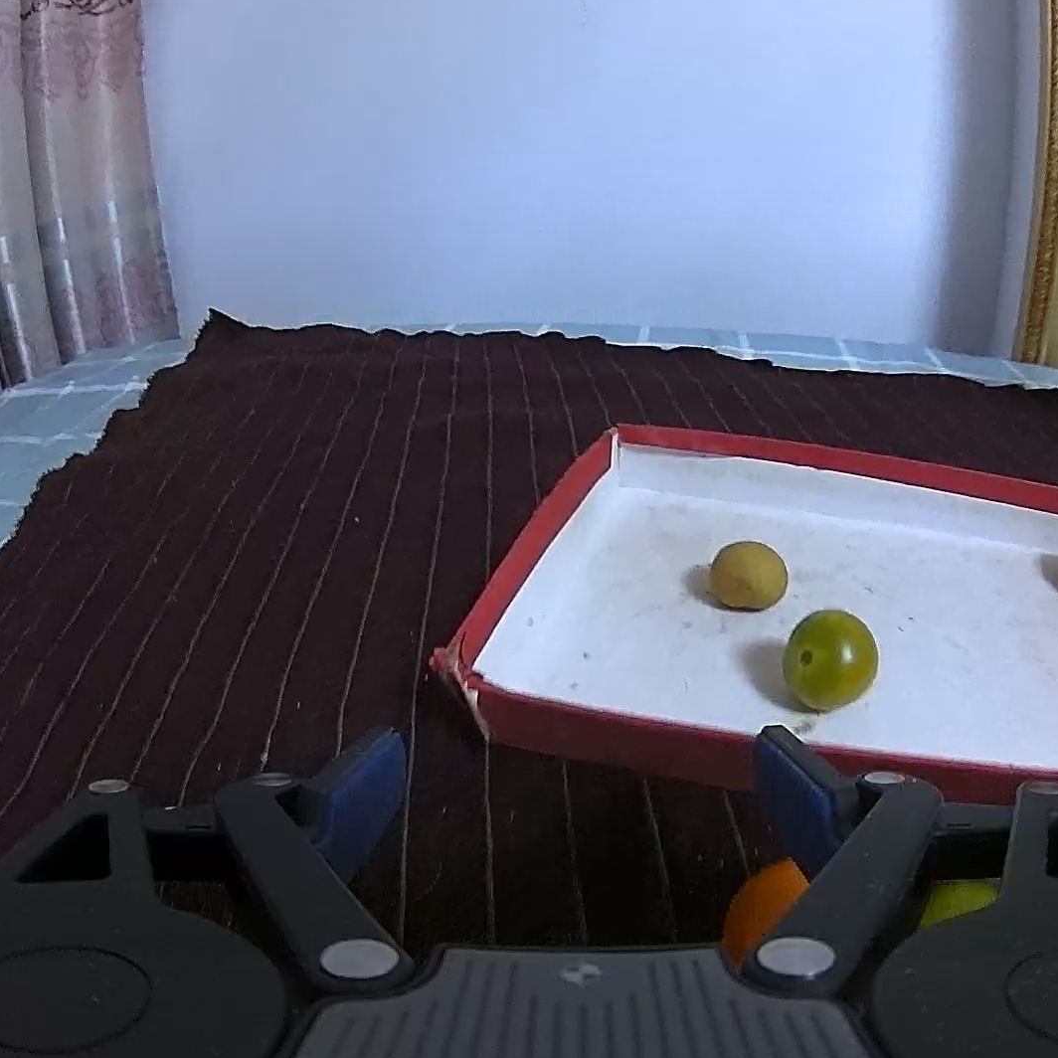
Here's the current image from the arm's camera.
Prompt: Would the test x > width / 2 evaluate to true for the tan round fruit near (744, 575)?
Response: Yes.

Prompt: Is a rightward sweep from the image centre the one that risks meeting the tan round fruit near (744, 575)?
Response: Yes.

